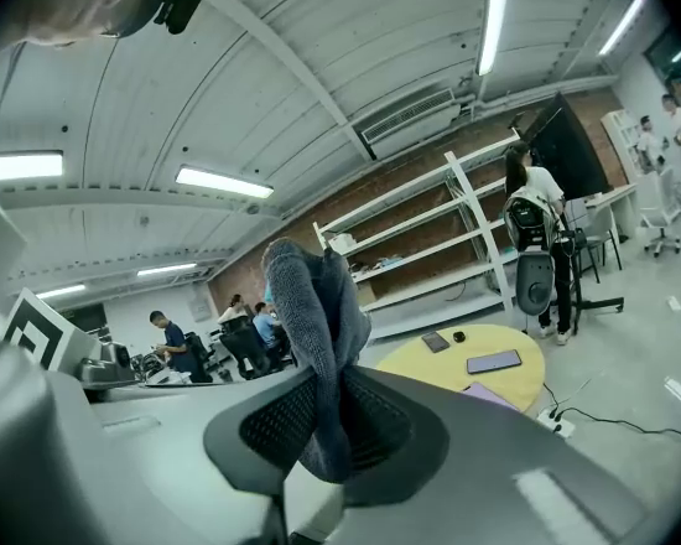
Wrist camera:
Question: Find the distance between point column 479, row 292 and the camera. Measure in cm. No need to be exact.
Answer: 227cm

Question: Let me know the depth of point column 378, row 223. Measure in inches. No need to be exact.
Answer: 113in

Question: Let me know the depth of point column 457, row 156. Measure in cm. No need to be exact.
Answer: 224cm

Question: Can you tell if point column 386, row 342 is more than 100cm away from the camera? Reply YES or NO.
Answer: YES

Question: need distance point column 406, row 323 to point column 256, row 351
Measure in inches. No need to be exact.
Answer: 78in

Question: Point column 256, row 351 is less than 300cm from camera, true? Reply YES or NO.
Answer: YES

